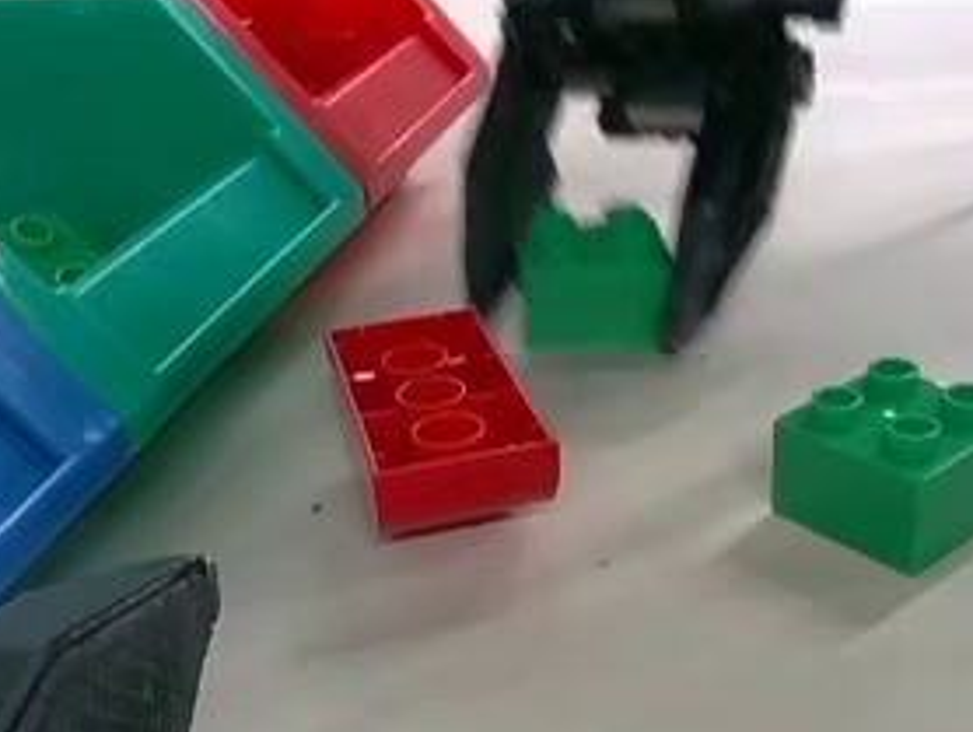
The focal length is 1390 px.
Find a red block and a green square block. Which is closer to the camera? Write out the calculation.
Red block: at (453, 436), depth ≈ 24.8 cm
Green square block: at (593, 278), depth ≈ 29.6 cm
Comparison: 24.8 < 29.6
Answer: red block
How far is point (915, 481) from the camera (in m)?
0.224
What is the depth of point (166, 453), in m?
0.283
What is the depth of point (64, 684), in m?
0.073
